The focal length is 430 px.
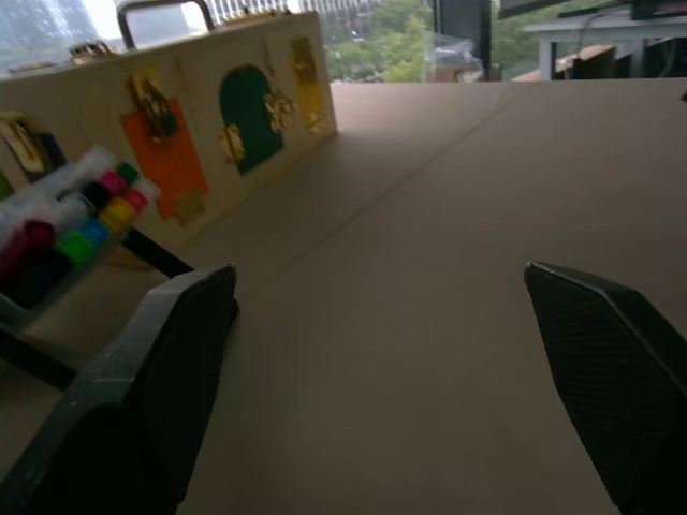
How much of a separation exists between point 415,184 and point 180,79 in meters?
0.196

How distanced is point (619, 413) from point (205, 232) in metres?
0.315

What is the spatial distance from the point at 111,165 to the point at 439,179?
0.241m

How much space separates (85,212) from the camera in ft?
0.610

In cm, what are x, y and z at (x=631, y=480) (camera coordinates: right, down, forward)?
(4.5, 3.5, 6.6)

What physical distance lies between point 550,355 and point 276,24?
38.6cm

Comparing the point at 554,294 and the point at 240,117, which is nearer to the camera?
the point at 554,294

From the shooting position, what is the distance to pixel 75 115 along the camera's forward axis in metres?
0.255

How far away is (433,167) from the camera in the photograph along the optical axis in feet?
1.222

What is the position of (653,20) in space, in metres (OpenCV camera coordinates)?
(0.681, -0.527, 0.920)

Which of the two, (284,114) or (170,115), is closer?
(170,115)

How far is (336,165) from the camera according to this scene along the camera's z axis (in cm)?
41.8

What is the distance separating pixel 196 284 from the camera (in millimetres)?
79

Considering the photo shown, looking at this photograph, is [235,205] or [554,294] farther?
[235,205]

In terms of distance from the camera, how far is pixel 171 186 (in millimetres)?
313

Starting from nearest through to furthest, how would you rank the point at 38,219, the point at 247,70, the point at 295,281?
the point at 38,219 → the point at 295,281 → the point at 247,70

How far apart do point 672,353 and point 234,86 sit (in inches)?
14.18

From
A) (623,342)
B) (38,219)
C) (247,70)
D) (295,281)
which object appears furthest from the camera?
(247,70)

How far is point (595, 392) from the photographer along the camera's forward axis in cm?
7.5

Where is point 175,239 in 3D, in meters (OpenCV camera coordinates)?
(-0.127, -0.015, 0.320)

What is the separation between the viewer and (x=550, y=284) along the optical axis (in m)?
0.090

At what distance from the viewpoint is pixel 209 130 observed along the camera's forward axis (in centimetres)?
33.8

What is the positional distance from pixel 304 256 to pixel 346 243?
0.030m
